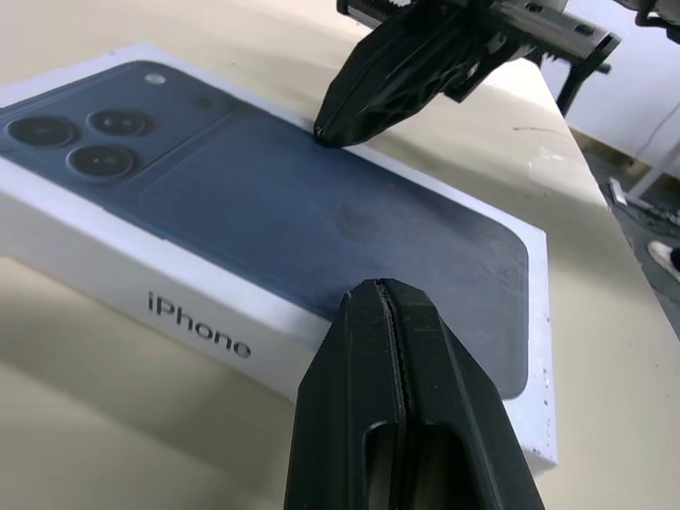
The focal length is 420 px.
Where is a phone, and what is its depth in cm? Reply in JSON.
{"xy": [194, 165], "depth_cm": 12.4}
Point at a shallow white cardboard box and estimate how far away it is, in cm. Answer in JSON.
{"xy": [53, 231], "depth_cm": 9.9}
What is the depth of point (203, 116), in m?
0.145
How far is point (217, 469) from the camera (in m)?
0.092
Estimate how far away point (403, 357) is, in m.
0.066
